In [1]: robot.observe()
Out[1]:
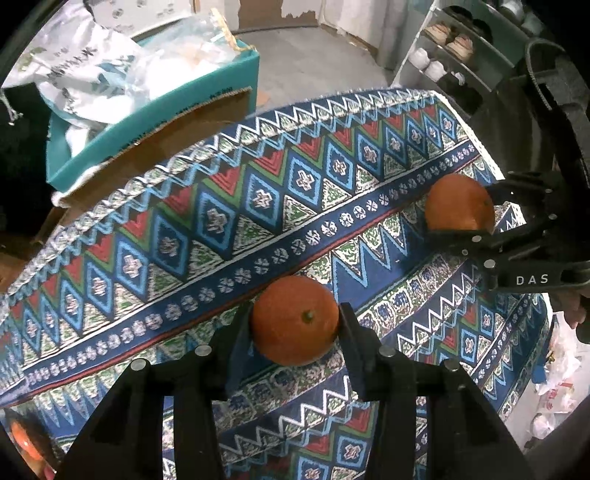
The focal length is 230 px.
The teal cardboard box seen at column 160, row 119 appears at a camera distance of 221 mm.
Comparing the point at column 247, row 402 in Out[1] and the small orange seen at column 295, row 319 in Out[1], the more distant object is the point at column 247, row 402 in Out[1].
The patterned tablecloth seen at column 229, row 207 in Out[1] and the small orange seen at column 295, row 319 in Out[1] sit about 91 mm from each other.
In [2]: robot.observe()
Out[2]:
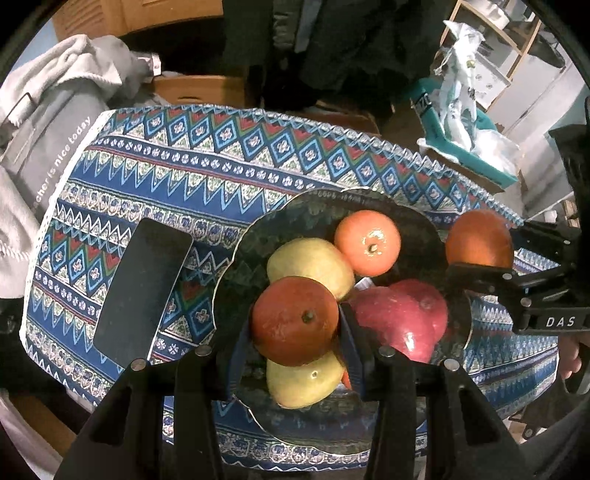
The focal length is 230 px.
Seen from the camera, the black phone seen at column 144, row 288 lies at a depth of 186 mm.
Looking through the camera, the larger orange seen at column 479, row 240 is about 113 mm away.
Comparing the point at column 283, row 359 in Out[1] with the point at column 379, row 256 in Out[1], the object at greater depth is the point at column 379, row 256 in Out[1].
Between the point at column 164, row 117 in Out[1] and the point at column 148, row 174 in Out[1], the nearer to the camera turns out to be the point at column 148, row 174 in Out[1].
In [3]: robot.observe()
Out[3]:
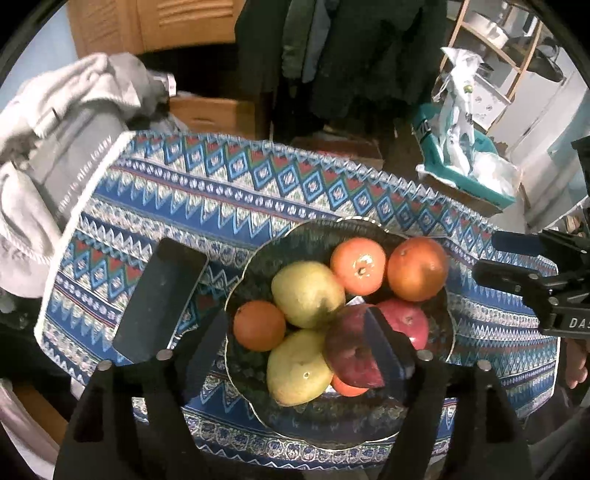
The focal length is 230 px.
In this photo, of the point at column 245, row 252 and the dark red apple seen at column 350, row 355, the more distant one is the point at column 245, row 252.
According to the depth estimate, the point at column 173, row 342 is 208 mm from the camera.
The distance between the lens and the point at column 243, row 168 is 289 mm.
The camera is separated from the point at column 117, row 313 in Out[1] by 121 mm.
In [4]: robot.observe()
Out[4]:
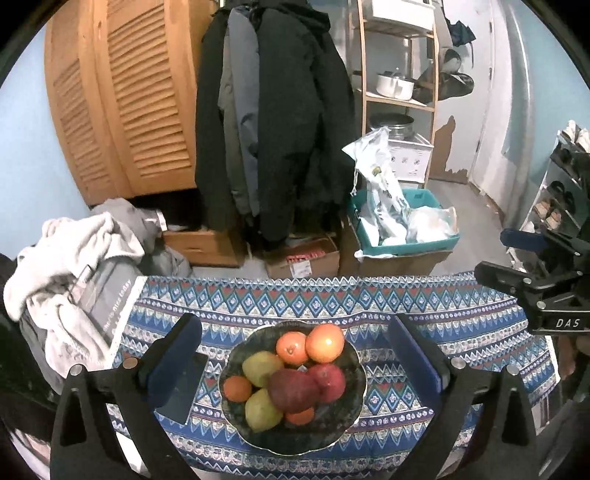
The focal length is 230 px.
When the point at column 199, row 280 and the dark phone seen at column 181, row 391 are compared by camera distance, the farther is the point at column 199, row 280.
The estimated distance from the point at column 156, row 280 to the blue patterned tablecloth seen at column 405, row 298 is 594 mm.
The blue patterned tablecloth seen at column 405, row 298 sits 441 mm from the camera.
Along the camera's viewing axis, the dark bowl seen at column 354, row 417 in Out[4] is 258 mm out.
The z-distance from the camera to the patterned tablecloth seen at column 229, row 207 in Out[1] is 146 mm.
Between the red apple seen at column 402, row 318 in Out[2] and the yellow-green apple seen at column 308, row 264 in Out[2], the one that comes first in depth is the red apple.
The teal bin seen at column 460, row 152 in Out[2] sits 357 mm from the camera.
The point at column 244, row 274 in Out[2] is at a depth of 176 mm.
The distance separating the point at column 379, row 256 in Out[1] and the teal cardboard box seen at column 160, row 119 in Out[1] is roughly 301 mm.
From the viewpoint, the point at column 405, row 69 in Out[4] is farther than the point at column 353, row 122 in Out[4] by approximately 94 mm.
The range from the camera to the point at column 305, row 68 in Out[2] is 341 mm.
